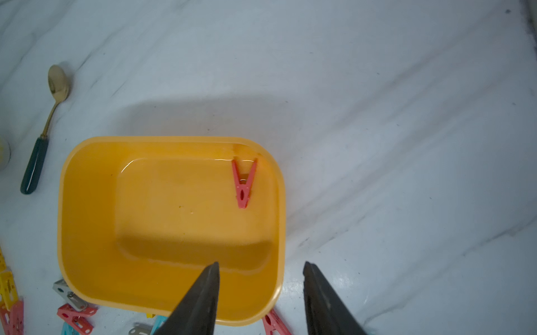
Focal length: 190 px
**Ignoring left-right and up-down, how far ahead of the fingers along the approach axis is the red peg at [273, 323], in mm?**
approx. 58 mm

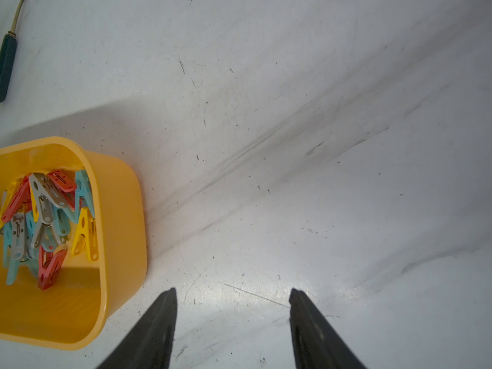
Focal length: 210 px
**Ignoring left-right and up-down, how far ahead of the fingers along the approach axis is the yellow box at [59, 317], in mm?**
approx. 68 mm

